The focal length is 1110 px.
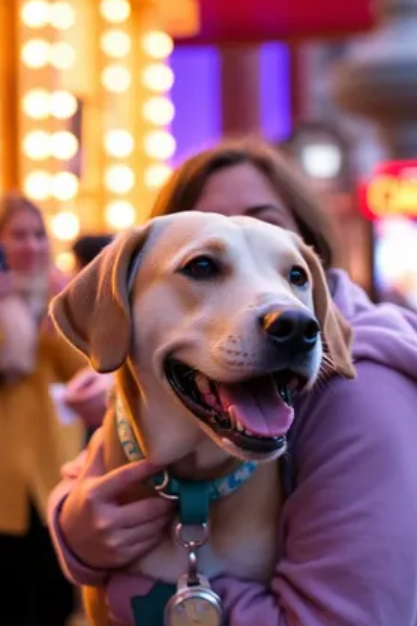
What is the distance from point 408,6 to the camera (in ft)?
28.2

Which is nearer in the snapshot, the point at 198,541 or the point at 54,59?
the point at 198,541

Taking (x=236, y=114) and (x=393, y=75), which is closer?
(x=393, y=75)

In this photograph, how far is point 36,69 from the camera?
4.47 meters

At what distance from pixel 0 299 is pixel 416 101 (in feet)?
21.3

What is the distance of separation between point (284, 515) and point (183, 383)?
0.84 ft

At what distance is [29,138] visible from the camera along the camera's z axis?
448 centimetres

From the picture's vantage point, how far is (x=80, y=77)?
5012mm

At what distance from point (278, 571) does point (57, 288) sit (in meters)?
2.21

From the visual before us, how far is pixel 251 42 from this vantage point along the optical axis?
9.68 meters

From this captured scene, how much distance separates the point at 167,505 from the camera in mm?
1627

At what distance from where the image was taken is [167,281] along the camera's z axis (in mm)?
1604

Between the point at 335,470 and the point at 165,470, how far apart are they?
0.87ft

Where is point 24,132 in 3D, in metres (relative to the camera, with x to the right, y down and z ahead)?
(-0.74, -0.73, 4.47)

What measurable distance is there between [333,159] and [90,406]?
2460 centimetres

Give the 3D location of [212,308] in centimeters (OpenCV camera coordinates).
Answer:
(1, -1, 155)

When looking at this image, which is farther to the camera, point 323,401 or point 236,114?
point 236,114

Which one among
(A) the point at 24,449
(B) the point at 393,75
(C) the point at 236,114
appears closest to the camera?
(A) the point at 24,449

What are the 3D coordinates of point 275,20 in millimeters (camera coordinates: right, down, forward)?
(551, -2416, 9148)

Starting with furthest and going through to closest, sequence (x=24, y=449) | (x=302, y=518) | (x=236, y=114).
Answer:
(x=236, y=114) > (x=24, y=449) > (x=302, y=518)

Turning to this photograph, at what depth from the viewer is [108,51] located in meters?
5.29

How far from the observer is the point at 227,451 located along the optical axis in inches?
58.8

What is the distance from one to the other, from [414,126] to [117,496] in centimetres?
855
